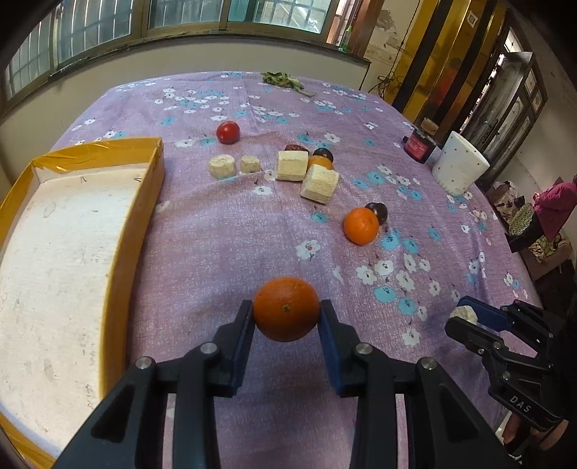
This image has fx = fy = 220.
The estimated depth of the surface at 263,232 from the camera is 19 centimeters.
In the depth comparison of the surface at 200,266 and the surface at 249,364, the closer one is the surface at 249,364.
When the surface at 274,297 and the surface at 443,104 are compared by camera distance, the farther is the surface at 443,104.
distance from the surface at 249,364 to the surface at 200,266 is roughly 8 centimeters
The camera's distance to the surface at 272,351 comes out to 14 centimeters.
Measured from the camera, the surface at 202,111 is 31 centimeters away.
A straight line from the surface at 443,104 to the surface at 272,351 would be 162 centimeters long.
